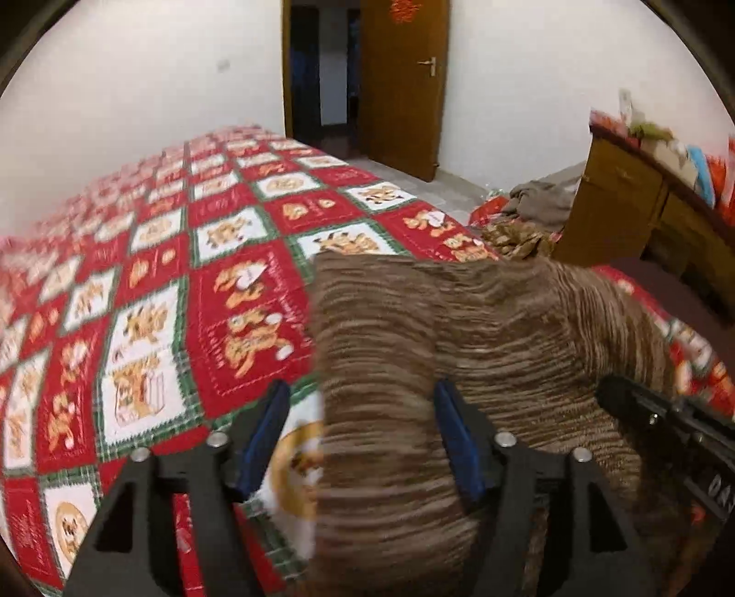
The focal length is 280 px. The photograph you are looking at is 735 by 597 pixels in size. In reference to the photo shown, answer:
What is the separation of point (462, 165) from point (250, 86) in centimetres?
164.9

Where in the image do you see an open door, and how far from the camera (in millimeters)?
(399, 82), 1631 millimeters

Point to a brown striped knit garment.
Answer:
(459, 348)

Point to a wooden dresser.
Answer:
(643,215)

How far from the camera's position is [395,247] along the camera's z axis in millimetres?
246

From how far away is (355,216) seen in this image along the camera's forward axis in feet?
0.953

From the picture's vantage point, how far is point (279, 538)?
91 mm

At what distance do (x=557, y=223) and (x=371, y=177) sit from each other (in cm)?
103.3

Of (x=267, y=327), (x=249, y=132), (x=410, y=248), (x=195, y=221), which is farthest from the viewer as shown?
(x=249, y=132)

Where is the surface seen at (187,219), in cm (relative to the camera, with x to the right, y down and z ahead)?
(-22.5, -12.2, 30.3)

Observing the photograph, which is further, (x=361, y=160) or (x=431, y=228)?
(x=361, y=160)

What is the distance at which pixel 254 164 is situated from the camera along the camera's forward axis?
44.5 centimetres

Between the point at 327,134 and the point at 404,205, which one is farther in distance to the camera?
the point at 327,134

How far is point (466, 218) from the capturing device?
1545mm

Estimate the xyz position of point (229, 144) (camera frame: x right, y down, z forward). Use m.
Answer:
(-0.346, -0.448, 0.594)

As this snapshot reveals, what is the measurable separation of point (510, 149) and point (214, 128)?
198.1 centimetres

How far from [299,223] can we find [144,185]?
52.1 cm

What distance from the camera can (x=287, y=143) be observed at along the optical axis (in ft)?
1.868

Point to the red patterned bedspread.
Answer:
(193, 275)

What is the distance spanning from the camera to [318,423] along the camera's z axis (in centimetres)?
12.8

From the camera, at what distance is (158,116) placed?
3.757 feet
